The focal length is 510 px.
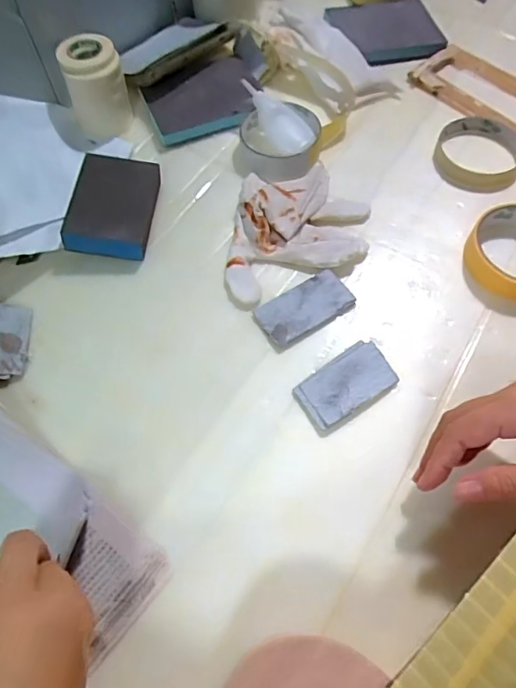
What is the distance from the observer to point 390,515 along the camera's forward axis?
1.130ft

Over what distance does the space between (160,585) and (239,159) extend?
14.96 inches

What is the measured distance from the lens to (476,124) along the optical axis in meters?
0.505

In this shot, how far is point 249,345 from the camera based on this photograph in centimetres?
40.9

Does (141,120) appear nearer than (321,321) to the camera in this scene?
No

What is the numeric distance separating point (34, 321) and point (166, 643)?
268 millimetres

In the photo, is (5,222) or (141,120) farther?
(141,120)

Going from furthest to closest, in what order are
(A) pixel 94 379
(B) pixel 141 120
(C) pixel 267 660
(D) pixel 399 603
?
(B) pixel 141 120
(A) pixel 94 379
(D) pixel 399 603
(C) pixel 267 660

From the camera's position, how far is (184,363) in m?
0.405

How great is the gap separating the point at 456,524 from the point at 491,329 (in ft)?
0.531

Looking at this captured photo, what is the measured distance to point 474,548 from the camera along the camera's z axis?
333 mm

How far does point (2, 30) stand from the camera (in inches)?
18.37

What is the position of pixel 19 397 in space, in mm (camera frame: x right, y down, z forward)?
(-185, 42, 392)

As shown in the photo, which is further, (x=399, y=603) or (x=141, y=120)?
(x=141, y=120)

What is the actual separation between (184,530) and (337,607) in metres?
0.110

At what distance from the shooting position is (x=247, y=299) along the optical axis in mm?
425

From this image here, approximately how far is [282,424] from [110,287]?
0.196m

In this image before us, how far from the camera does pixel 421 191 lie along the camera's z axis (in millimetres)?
479

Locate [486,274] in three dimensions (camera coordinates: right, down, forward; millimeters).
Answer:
(197, -60, 436)

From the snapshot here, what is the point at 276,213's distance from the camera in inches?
18.02

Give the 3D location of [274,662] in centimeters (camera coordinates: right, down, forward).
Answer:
(0.8, 16.0, 25.4)

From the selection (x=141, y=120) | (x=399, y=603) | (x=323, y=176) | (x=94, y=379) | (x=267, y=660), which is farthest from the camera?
(x=141, y=120)

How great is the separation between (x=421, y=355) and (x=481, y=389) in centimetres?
5.1
